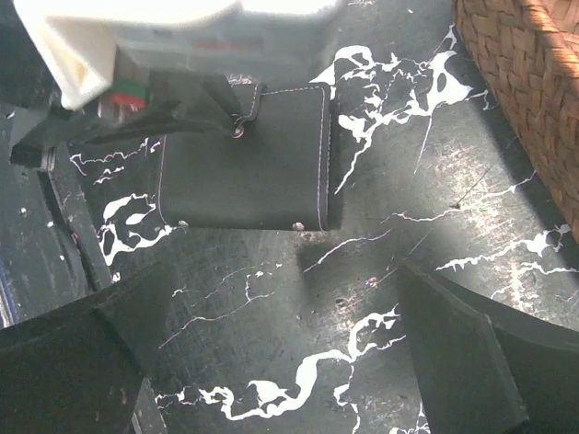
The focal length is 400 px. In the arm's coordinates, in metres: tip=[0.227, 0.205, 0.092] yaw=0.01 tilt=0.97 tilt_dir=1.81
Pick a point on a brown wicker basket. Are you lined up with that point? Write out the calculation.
Brown wicker basket: pixel (576, 86)
Where the gripper would land if lowered vertically: (328, 259)
Offset right in the image ≈ 0.096 m
Offset up in the image ≈ 0.056 m
Image right, in the arm's axes = (cos(yaw), sin(yaw)) = (cos(0.01), sin(0.01)) = (1.000, 0.010)
Image up, in the arm's axes = (-sin(yaw), cos(yaw)) = (-0.010, 1.000)
Move = offset right · image right + offset up · image up = 0.096 · (1.000, 0.010) + 0.056 · (-0.010, 1.000) = (0.095, 0.057) m
Target = tip + move = (0.227, 0.205) + (0.095, 0.057) = (0.322, 0.262) m
Length of the move = √(0.095² + 0.057²) = 0.111 m
Lined up (within 0.02 m)? 0.111 ≥ 0.02, so no
